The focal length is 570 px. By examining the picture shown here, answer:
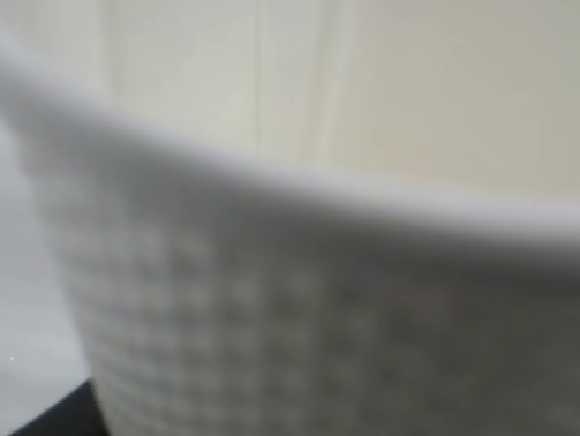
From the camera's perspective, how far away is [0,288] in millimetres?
252

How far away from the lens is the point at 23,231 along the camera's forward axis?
0.289 meters

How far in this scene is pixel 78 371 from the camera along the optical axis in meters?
0.226

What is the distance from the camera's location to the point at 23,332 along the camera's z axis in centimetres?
23.6
